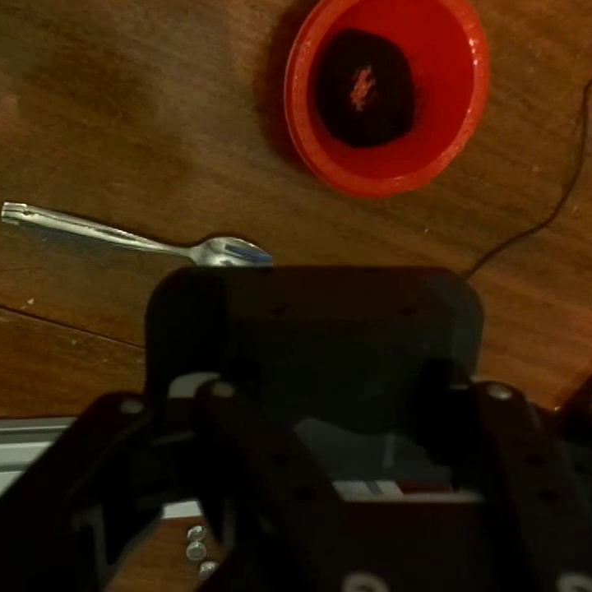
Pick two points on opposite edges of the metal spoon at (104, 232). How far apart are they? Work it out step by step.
Real span ≈ 20.5 cm
Endpoints: (0, 216), (272, 260)
Span in the image = √((272 - 0)² + (260 - 216)²) = 276 px
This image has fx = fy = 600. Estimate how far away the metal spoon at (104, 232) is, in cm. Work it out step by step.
Distance from the camera = focal length · real span / span in the image = 600 · 20.5 / 276 = 44.6 cm
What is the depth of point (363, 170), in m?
0.441
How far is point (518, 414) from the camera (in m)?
0.117
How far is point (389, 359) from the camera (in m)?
0.147
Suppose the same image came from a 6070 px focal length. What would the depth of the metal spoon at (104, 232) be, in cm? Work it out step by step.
Distance from the camera = focal length · real span / span in the image = 6070 · 20.5 / 276 = 450.9 cm
